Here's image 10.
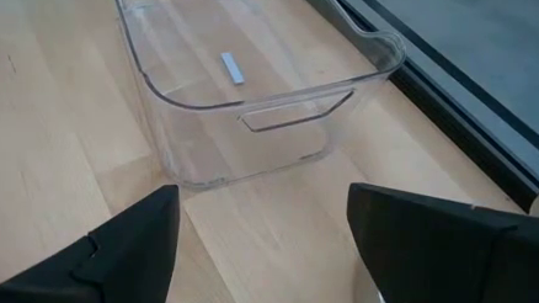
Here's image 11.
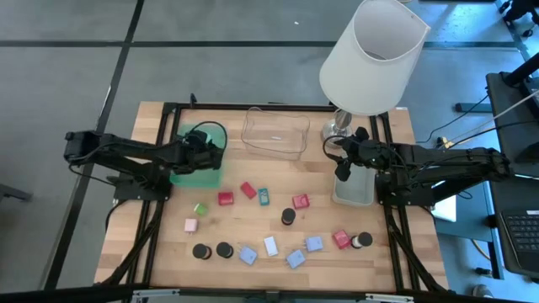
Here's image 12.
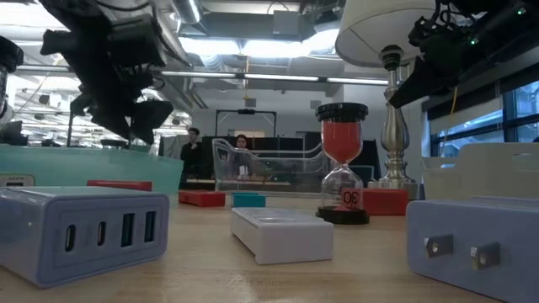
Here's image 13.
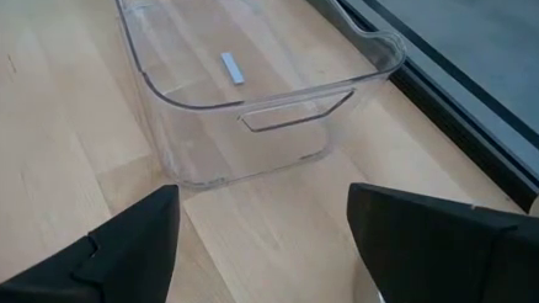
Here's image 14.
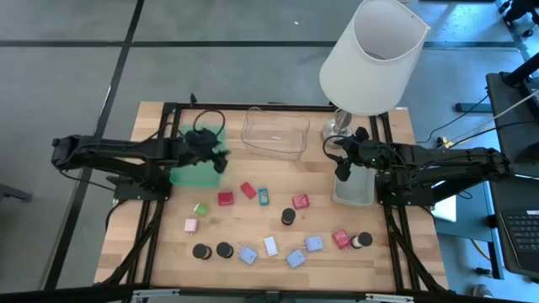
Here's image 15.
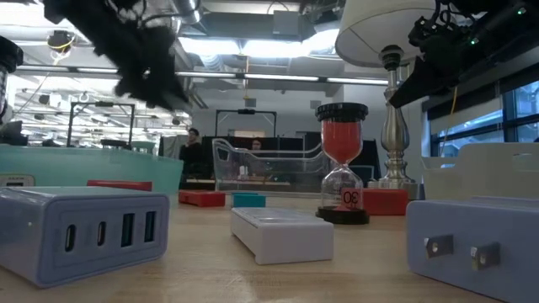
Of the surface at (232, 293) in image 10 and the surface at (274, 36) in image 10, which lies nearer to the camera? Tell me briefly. The surface at (232, 293) in image 10, I think.
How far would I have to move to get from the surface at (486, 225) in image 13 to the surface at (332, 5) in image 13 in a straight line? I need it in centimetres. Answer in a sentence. I get 41.1 cm.
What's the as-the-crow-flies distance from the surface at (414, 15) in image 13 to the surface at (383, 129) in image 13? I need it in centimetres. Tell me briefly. 185.2 cm or so.
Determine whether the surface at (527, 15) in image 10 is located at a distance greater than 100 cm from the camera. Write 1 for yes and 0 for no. 1
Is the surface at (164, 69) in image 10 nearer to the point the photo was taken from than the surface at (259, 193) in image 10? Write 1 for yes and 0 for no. 0
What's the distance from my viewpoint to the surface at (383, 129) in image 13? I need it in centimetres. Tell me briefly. Looks like 36.6 cm.
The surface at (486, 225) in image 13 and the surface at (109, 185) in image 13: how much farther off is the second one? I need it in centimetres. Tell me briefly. Around 21.9 cm deeper.
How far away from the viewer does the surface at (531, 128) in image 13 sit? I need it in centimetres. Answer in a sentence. It's 168.0 cm away.
